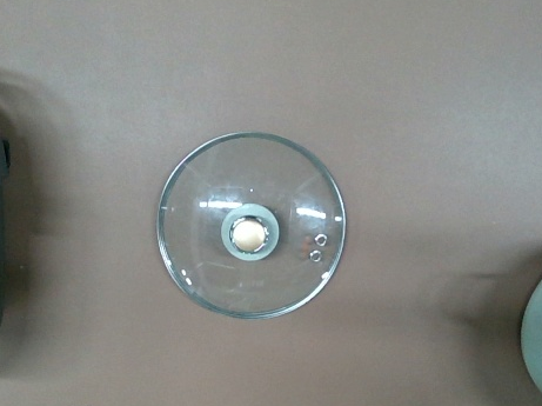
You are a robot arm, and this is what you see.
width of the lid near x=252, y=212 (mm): 242
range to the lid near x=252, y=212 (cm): 54.7
